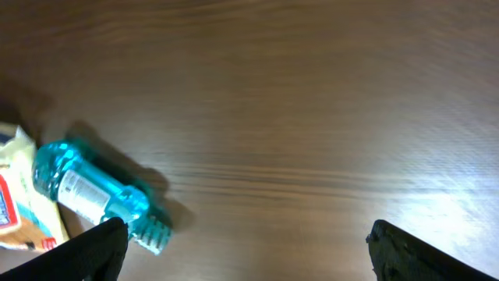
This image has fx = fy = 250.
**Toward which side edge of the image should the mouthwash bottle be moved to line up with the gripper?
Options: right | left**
right

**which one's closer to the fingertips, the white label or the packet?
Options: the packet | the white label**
the white label

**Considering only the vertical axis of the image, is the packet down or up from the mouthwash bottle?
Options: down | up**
down

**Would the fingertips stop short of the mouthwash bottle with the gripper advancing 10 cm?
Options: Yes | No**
Yes

